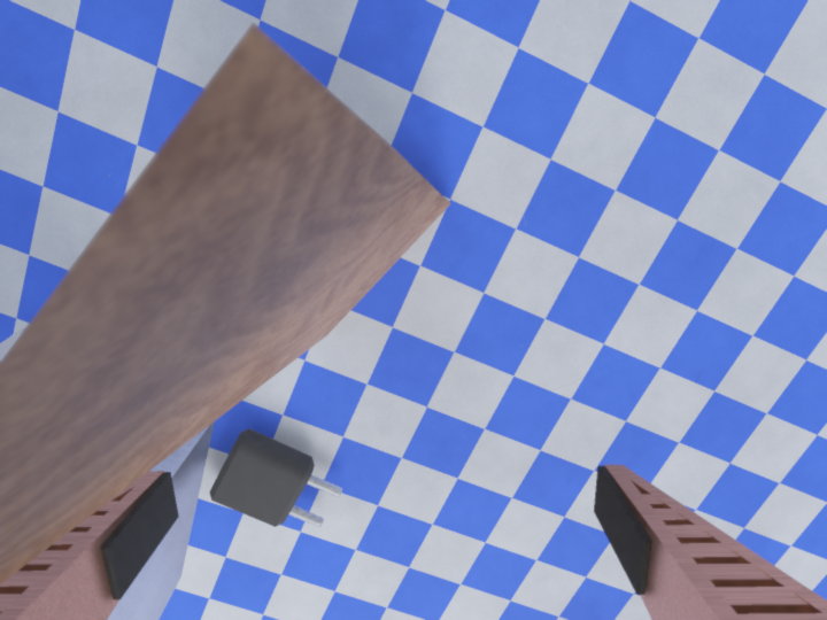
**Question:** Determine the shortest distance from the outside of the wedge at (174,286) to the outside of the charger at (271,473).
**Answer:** Roughly 54 mm.

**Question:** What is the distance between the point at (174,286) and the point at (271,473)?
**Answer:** Roughly 192 mm.

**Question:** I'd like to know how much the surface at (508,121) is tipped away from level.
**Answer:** Roughly 0 degrees.

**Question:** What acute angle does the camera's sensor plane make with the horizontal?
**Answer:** Roughly 18 degrees.

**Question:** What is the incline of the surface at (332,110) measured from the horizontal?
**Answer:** Roughly 79 degrees.

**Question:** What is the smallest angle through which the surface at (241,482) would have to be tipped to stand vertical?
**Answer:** Roughly 90 degrees.

